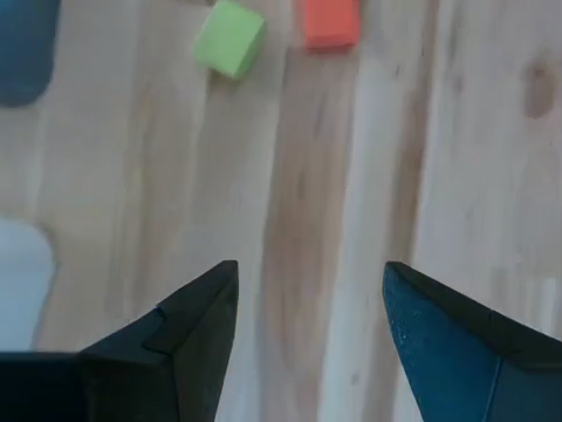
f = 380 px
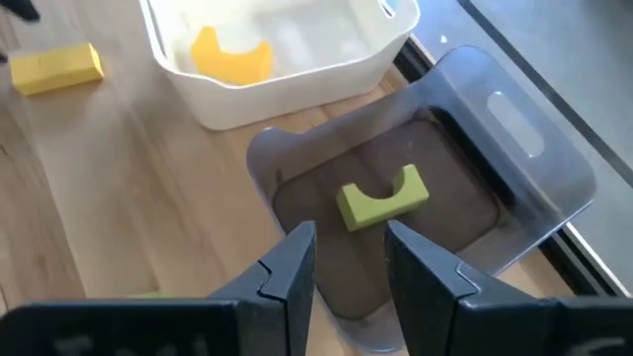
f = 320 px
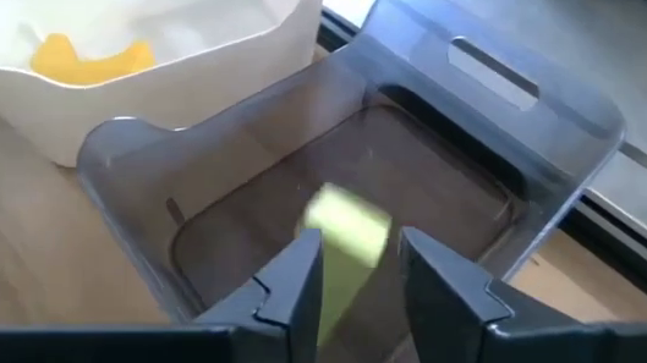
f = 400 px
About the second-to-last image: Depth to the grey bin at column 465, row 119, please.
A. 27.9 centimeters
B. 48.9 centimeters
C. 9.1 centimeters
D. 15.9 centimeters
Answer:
A.
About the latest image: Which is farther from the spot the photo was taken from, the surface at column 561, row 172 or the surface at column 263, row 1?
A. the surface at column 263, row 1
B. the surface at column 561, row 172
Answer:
A.
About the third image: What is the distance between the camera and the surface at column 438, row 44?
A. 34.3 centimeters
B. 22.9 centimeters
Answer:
B.
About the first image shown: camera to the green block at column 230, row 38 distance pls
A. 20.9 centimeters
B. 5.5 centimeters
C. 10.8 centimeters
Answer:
A.
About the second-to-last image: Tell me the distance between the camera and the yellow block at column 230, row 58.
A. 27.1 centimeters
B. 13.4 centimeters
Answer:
A.
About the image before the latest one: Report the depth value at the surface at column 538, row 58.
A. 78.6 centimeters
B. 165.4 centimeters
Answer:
B.
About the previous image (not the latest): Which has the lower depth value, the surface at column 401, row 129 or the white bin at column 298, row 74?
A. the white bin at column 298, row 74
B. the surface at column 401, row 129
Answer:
A.
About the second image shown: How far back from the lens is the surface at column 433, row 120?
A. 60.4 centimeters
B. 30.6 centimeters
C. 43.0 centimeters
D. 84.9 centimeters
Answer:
B.
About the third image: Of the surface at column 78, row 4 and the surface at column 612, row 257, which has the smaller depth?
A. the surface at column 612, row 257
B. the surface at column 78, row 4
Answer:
A.
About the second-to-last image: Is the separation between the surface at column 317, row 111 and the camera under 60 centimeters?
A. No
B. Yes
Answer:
B.
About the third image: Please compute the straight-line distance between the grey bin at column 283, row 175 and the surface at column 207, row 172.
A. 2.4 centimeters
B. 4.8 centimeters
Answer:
B.
